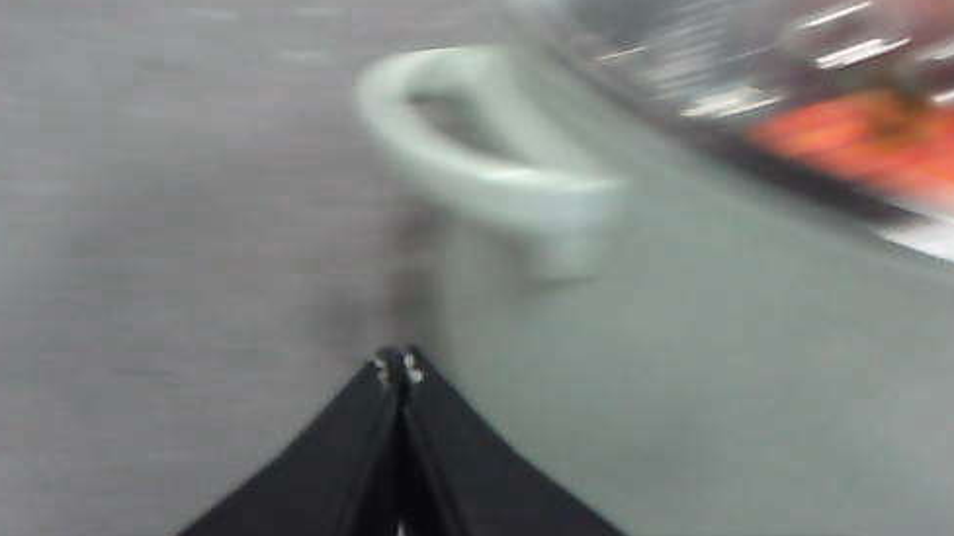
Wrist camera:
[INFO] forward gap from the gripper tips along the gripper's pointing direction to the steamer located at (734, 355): 0.039 m
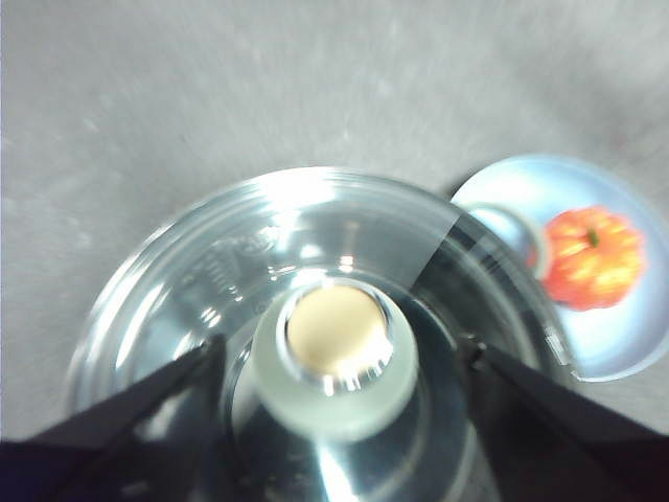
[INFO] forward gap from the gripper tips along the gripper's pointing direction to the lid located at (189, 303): 0.134 m
